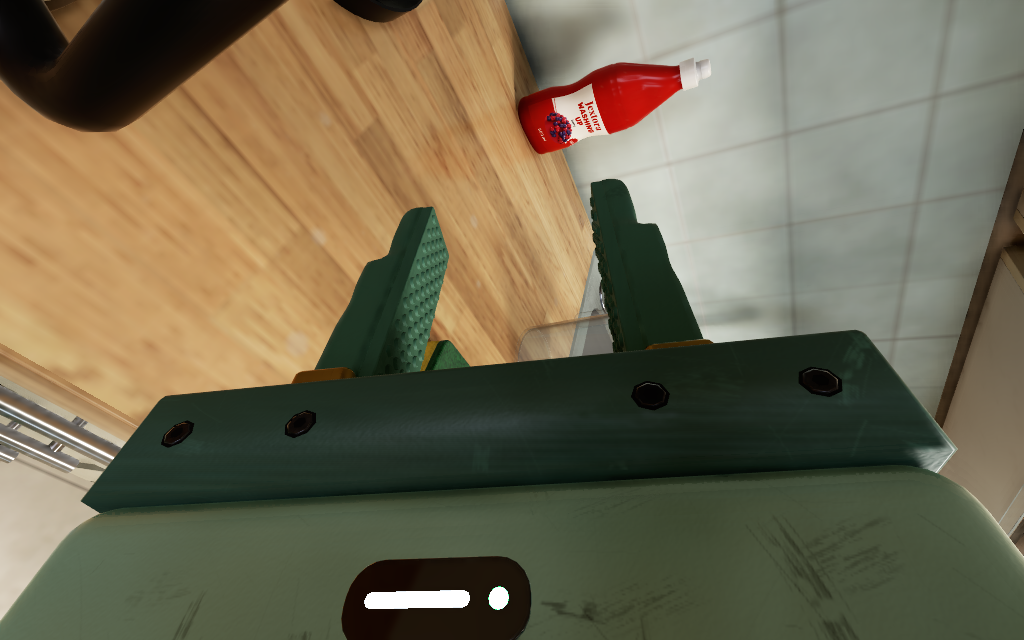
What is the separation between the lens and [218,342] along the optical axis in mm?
235

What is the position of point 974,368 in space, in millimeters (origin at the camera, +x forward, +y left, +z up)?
(780, -798, -84)

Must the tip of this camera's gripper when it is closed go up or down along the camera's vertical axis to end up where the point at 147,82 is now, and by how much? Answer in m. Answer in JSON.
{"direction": "up", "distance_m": 0.033}

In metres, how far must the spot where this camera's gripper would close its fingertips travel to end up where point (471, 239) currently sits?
0.314

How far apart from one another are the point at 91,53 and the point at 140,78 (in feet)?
0.039

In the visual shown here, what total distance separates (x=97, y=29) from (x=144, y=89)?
0.050ft

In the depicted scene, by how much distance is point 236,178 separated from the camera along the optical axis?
0.826ft

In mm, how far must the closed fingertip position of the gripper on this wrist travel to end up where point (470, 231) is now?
315

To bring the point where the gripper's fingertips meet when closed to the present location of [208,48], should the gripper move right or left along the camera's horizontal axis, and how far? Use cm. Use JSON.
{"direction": "left", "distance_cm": 7.9}

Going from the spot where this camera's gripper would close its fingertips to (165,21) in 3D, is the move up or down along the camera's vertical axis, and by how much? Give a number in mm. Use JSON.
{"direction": "up", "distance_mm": 39}

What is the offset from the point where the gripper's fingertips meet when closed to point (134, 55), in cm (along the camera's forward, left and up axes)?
(-3.2, 9.9, 3.6)

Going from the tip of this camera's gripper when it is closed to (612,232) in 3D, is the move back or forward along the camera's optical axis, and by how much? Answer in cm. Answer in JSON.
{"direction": "back", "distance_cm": 3.4}

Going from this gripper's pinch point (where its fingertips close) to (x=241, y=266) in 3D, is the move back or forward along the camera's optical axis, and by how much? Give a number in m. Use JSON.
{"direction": "forward", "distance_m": 0.100}

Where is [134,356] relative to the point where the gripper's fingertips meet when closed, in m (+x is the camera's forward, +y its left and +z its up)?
(0.054, 0.171, -0.049)

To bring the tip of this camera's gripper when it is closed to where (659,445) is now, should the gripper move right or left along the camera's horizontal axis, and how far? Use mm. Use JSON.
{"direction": "right", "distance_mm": 17}

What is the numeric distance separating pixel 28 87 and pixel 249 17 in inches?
3.56

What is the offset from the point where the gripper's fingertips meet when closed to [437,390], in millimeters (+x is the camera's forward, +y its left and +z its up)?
(-82, 12, -43)

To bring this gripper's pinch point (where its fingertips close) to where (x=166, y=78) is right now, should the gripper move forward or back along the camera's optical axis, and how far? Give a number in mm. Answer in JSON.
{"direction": "back", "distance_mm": 25}

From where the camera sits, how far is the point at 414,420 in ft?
0.209

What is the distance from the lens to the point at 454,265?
1.399ft
